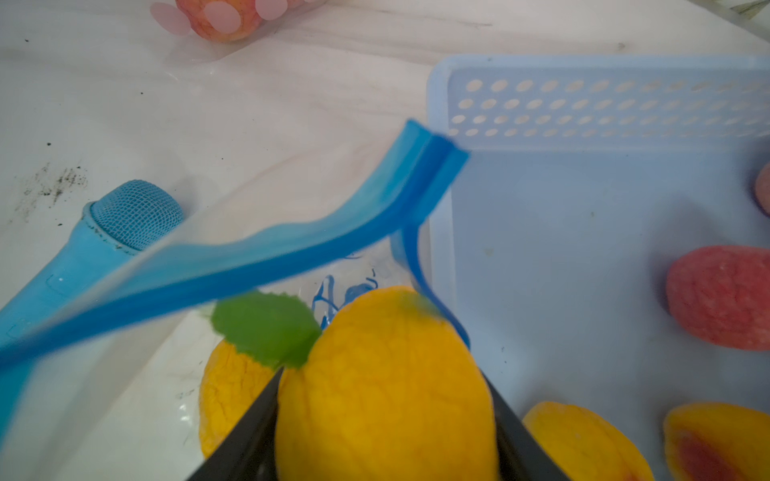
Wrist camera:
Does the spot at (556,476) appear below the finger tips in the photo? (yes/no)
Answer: Yes.
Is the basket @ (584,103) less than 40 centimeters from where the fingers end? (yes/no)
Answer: Yes.
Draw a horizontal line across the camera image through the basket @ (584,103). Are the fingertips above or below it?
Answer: Below.
